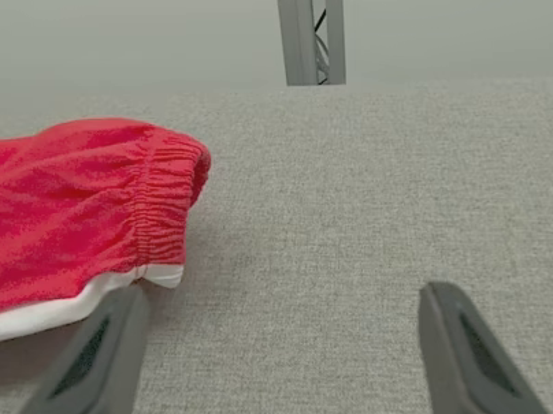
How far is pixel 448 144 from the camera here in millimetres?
338

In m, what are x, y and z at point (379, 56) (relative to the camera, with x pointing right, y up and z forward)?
(0.109, 0.158, 0.723)

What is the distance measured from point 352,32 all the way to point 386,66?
0.168 feet

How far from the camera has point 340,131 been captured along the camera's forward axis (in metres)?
0.36

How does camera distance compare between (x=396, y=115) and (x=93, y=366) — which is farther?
(x=396, y=115)

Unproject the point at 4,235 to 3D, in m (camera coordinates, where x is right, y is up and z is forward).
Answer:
(-0.088, -0.009, 0.219)

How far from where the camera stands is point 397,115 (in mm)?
379

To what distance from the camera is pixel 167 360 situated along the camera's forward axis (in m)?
0.22

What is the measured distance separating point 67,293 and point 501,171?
201 millimetres

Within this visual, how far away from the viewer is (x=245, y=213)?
0.964 feet

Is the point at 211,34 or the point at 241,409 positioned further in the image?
the point at 211,34

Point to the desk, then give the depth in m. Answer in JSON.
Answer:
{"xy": [423, 178], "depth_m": 0.308}

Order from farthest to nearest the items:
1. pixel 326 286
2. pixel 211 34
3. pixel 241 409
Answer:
pixel 211 34 → pixel 326 286 → pixel 241 409

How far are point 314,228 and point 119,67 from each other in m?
0.53

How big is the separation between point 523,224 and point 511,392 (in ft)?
0.65

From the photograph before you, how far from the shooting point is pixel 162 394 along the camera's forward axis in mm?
211

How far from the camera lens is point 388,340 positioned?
8.72 inches

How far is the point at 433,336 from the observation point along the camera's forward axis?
9.6 cm
